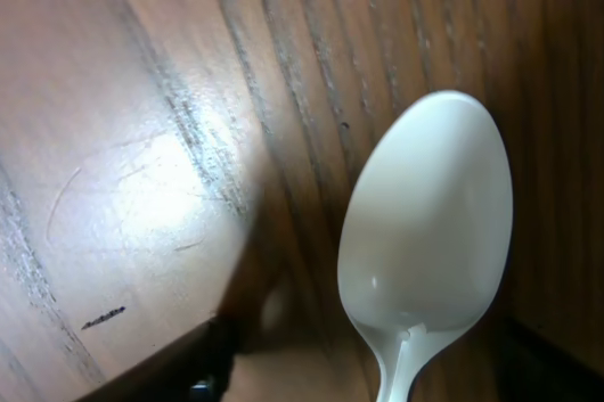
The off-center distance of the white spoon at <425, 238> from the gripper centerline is 1.6 cm right.
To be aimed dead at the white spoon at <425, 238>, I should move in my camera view up.
